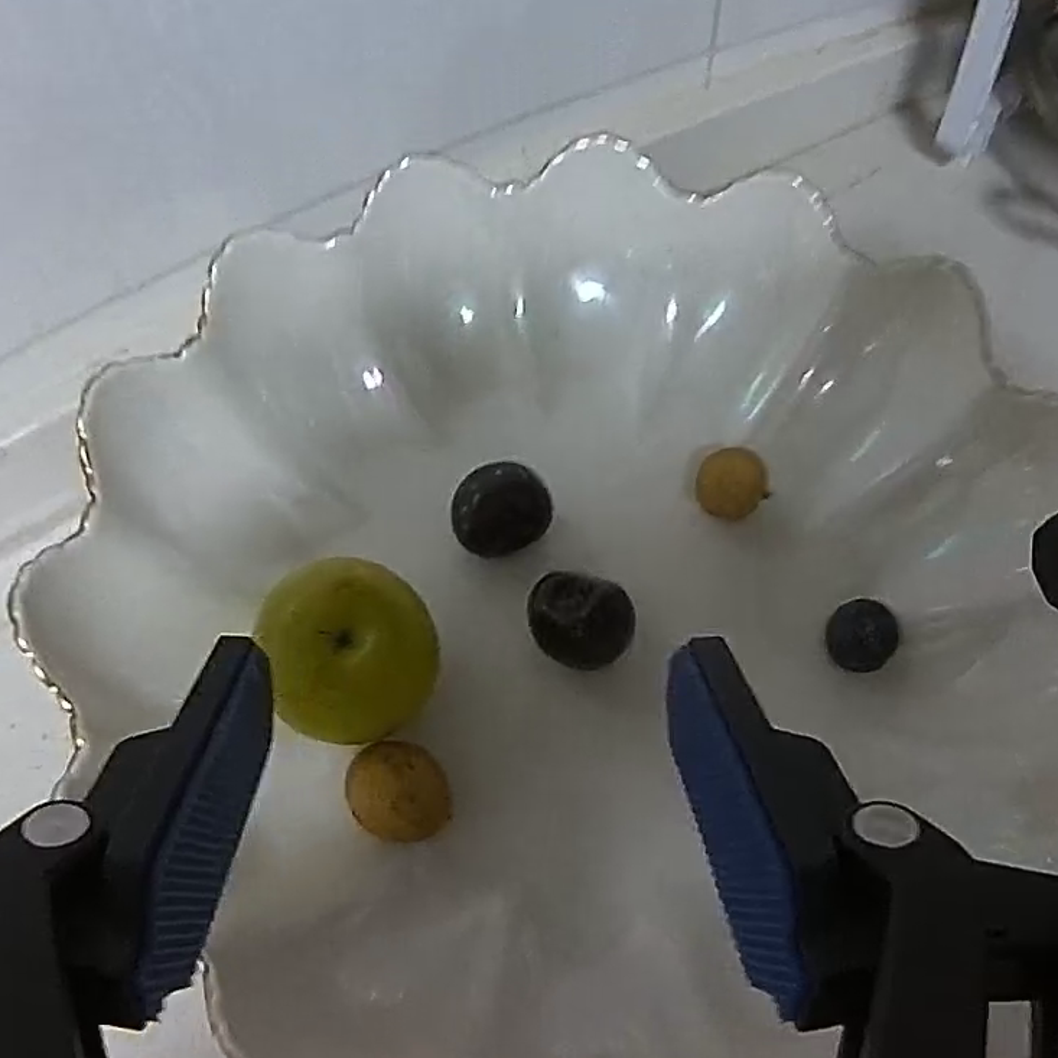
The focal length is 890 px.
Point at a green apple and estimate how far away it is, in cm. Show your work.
Location: (347, 648)
Edge pixels: (323, 559), (376, 742)
Span in the image = sqrt((376 - 323)^2 + (742 - 559)^2) = 191 px
Actual span: about 4.8 cm
Depth = focal length * actual span / span in the image = 890 * 4.8 / 191 = 22.4 cm
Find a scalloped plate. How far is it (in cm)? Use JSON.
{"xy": [625, 345], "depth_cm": 29.2}
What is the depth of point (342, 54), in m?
0.250
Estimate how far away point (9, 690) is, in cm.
25.3
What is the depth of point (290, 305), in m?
0.269
